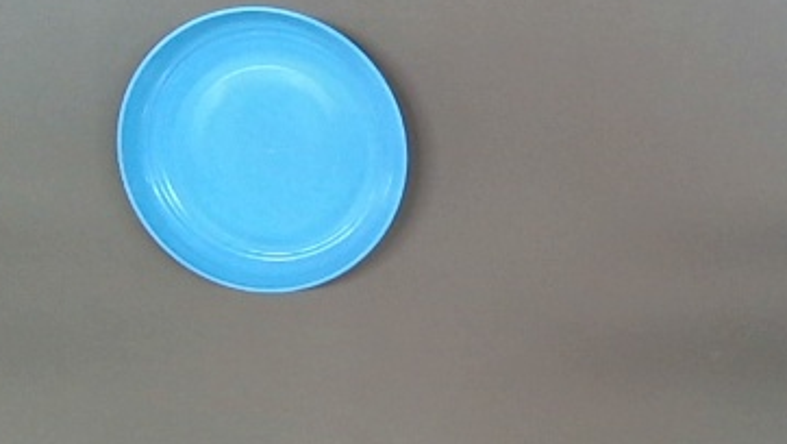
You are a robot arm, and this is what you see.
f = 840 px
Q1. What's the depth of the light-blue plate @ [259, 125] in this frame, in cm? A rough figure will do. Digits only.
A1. 59

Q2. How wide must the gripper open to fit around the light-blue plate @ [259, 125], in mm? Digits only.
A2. 201

